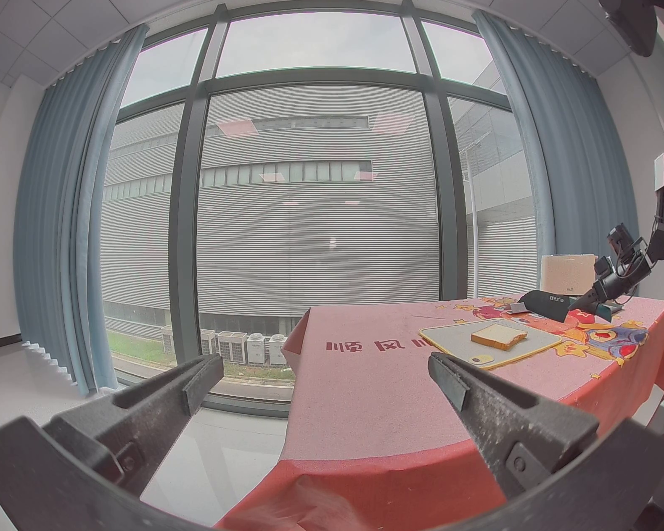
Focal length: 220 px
How far away from the viewer does the surface at (268,356) sit? No need to be exact.
47 inches
What depth would a depth sensor at the camera report for the surface at (167,164)? No need to be exact.
41 inches
camera to the surface at (243,301) distance pls
No need to be exact.
46 inches
Find the distance between the surface at (422,241) and the camera. No need to be exact.
46 inches
Does the surface at (423,174) sit beyond the 70 inches mark from the camera? Return a boolean.
False
how far the surface at (243,338) from the surface at (423,174)
No need to be exact.
56 inches
Depth reading at the surface at (243,338)? No need to be exact.
47 inches
Compute the depth of the surface at (269,412) in camera coordinates. No need to be exact.
44 inches
